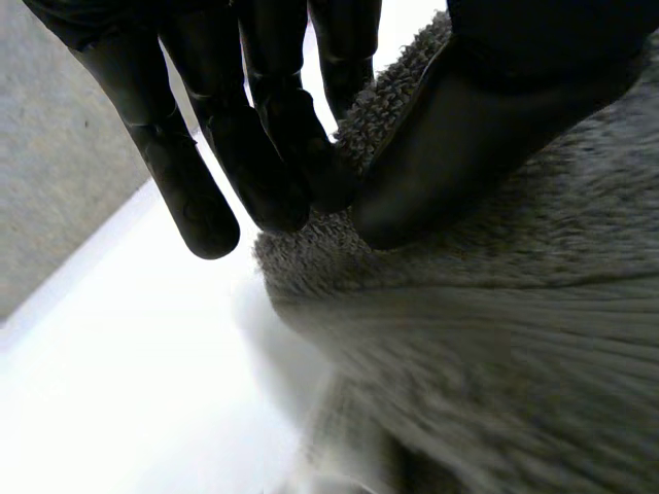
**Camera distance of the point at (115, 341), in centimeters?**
Maybe 31 centimeters.

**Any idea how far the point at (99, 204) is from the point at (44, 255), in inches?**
It comes to 4 inches.

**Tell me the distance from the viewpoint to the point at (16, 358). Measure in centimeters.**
39 centimeters from the camera.

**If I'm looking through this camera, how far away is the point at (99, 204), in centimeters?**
54 centimeters, roughly.

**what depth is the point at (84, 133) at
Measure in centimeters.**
That's 51 centimeters.

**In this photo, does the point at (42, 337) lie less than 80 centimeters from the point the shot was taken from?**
Yes

